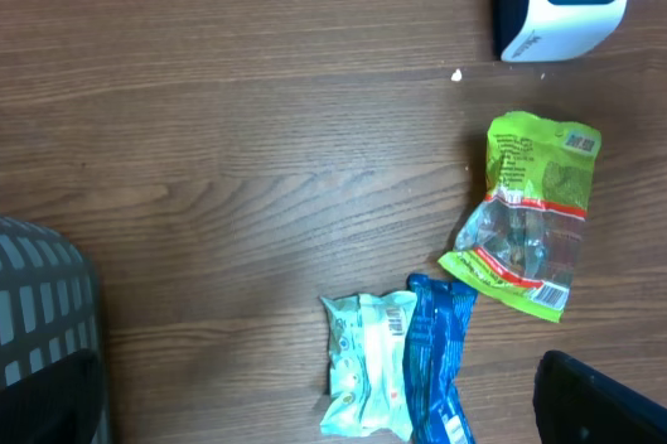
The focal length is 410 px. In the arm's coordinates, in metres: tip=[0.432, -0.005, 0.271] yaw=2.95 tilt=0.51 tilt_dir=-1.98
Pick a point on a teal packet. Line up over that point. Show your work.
Teal packet: at (368, 319)
Where the gripper would land: (275, 276)
Offset right in the image ≈ 0.078 m
Offset up in the image ≈ -0.034 m
Image right, in the arm's axes = (cos(yaw), sin(yaw)) = (cos(2.95), sin(2.95)) = (-0.982, 0.190)
Image up, in the arm's axes = (-sin(yaw), cos(yaw)) = (-0.190, -0.982)
Move = offset right × image right + offset up × image up = 0.078 × (-0.982, 0.190) + (-0.034) × (-0.190, -0.982) = (-0.070, 0.048) m
New position = tip + move = (0.432, -0.005) + (-0.070, 0.048) = (0.362, 0.043) m
Distance to move = √((-0.070)² + 0.048²) = 0.085 m
Lined up before moving (within 0.02 m)? 0.085 ≥ 0.02, so no
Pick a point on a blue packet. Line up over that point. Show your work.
Blue packet: at (439, 326)
Where the gripper would land: (275, 276)
Offset right in the image ≈ 0.142 m
Offset up in the image ≈ -0.041 m
Image right, in the arm's axes = (cos(yaw), sin(yaw)) = (cos(2.95), sin(2.95)) = (-0.982, 0.190)
Image up, in the arm's axes = (-sin(yaw), cos(yaw)) = (-0.190, -0.982)
Move = offset right × image right + offset up × image up = 0.142 × (-0.982, 0.190) + (-0.041) × (-0.190, -0.982) = (-0.132, 0.067) m
New position = tip + move = (0.432, -0.005) + (-0.132, 0.067) = (0.300, 0.062) m
Distance to move = √((-0.132)² + 0.067²) = 0.148 m
Lined up before moving (within 0.02 m)? 0.148 ≥ 0.02, so no
